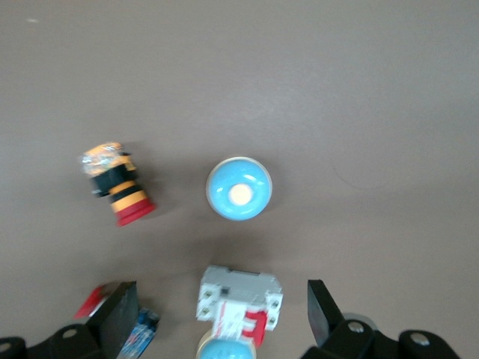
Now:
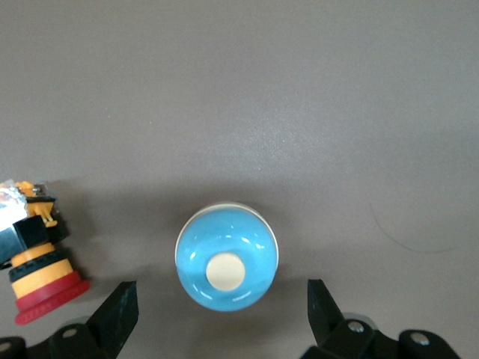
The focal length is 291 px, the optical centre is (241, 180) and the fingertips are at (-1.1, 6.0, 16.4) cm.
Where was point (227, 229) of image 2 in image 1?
[239, 171]
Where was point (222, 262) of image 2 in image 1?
[238, 189]
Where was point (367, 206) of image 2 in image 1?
[328, 159]
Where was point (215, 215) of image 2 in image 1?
[232, 163]
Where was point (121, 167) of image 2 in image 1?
[171, 133]
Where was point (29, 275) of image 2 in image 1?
[121, 199]
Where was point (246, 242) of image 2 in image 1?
[252, 178]
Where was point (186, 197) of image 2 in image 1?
[213, 153]
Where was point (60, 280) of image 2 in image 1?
[139, 203]
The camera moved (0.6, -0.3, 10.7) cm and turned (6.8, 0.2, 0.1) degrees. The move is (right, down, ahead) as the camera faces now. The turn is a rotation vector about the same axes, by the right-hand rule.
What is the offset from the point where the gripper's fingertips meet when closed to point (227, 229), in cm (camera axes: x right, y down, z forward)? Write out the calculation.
Same point in image 1: (239, 171)
Lens distortion: small
With the camera's turn undone = (239, 171) rotated by (-6.8, -0.2, -0.1) degrees = (238, 206)
Shift in y = 206 - 229 = -23 px
Pixels from centre = 206 - 180 = 26 px
Depth = (focal length × move down - pixels from centre × move ahead) / shift = (291 × (-0.3) - 26 × 10.7) / (-23) = (-87.3 - 278.2) / (-23) = -365.5 / (-23) = 15.9 cm
Right of the camera = (x - centre x) × depth / focal length = (227 - 241) × 15.9 / 291 = -0.8 cm
Down from the camera = (y - centre y) × depth / focal length = (229 - 180) × 15.9 / 291 = 2.7 cm
From the fingertips = (right, down, depth) - fingertips = (-0.8, 2.7, 15.9) - (-1.1, 6.0, 16.4) = (0.3, -3.3, -0.5) cm
Is that point where the fingertips would close? no
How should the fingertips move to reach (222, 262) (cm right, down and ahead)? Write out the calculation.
Same point in image 1: (238, 189)
Lens distortion: small
With the camera's turn undone = (238, 189) rotated by (-6.8, -0.2, -0.1) degrees = (237, 224)
Shift in y = 224 - 262 = -38 px
Pixels from centre = 224 - 180 = 44 px
Depth = (focal length × move down - pixels from centre × move ahead) / shift = (291 × (-0.3) - 44 × 10.7) / (-38) = (-87.3 - 470.8) / (-38) = -558.1 / (-38) = 14.7 cm
Right of the camera = (x - centre x) × depth / focal length = (222 - 241) × 14.7 / 291 = -1.0 cm
Down from the camera = (y - centre y) × depth / focal length = (262 - 180) × 14.7 / 291 = 4.1 cm
From the fingertips = (right, down, depth) - fingertips = (-1.0, 4.1, 14.7) - (-1.1, 6.0, 16.4) = (0.1, -1.9, -1.7) cm
Is that point where the fingertips would close? no
